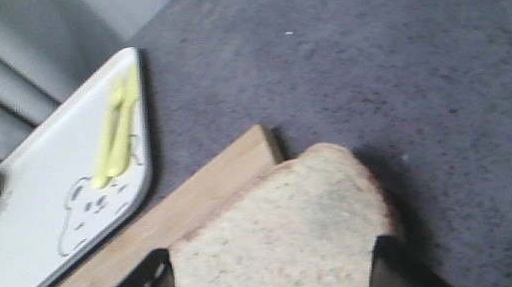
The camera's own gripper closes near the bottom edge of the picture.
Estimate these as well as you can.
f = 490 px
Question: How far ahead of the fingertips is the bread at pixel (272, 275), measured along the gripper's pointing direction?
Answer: 4 inches.

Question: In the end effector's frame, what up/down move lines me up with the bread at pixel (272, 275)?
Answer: 3 inches down.

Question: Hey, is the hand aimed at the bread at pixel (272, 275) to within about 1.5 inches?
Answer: No.

